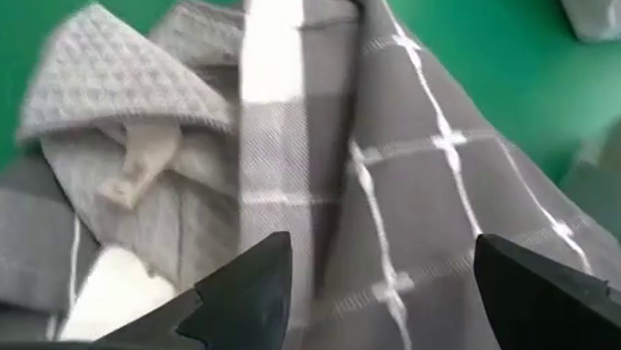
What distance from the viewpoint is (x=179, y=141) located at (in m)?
0.161

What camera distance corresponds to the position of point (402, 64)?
137 mm

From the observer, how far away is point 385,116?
0.131 meters

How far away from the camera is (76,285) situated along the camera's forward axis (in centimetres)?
16.3

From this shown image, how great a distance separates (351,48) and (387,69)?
0.063 feet

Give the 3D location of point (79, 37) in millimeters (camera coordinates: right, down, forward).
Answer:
(-95, -57, 188)

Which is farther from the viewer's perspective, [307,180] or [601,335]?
[307,180]

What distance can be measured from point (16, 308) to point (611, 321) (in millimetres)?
170

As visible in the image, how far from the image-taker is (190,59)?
0.200 metres

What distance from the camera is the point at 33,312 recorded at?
0.153m

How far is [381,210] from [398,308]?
1.08 inches

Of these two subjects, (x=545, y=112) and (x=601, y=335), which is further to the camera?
(x=545, y=112)

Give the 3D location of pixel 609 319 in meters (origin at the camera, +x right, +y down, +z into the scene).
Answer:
(0.044, 0.021, 0.059)

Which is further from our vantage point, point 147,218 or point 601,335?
point 147,218

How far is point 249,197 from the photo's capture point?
12.7cm

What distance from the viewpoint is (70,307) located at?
0.515 feet

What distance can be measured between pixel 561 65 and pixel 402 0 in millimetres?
136

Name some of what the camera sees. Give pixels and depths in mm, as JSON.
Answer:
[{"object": "checked towel", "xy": [412, 268], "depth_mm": 116}]
